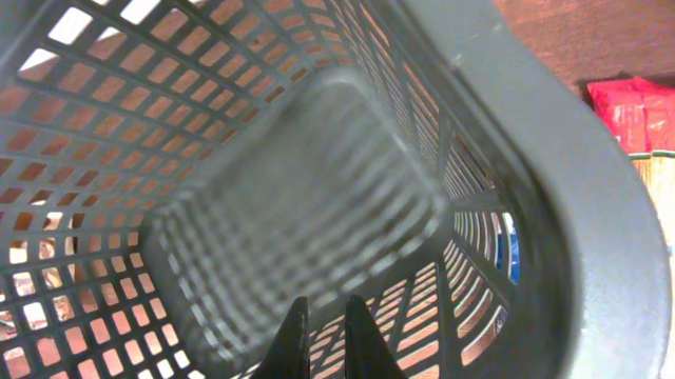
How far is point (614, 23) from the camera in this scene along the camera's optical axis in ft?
1.02

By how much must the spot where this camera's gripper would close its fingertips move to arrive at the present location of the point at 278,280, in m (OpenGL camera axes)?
(-0.063, -0.070, -0.293)

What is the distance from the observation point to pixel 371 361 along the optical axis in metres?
0.06

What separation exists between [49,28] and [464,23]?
0.25 m

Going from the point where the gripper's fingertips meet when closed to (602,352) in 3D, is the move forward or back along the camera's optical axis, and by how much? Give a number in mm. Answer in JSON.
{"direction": "back", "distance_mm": 19}

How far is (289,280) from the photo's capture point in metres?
0.38

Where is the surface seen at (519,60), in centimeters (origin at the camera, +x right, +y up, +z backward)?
(4.5, 3.1, -8.3)

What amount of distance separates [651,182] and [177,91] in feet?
1.34

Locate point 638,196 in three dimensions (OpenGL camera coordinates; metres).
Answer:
(0.067, -0.002, -0.075)

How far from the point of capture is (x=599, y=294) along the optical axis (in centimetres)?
7.6

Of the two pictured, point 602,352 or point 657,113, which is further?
point 657,113

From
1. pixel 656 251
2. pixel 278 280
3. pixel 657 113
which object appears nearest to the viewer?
pixel 656 251

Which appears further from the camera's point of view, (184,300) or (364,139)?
(184,300)

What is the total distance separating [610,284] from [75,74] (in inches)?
12.34

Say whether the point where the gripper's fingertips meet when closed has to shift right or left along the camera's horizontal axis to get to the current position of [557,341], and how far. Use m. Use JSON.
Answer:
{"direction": "right", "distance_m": 0.054}

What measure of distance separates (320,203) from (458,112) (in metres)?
0.28

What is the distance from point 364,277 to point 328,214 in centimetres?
7.7

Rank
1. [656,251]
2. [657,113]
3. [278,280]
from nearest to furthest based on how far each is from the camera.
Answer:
[656,251] < [657,113] < [278,280]

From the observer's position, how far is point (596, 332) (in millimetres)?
76

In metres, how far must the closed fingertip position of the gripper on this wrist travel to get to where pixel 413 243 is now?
0.26

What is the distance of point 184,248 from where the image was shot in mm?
430

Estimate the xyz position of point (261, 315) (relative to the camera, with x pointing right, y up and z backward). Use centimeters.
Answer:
(-8.5, -14.7, -39.3)

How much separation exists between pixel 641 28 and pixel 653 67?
37 mm

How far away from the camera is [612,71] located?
0.31 m

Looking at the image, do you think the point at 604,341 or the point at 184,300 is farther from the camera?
the point at 184,300

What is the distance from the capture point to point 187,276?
16.81 inches

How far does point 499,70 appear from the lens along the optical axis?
0.09 metres
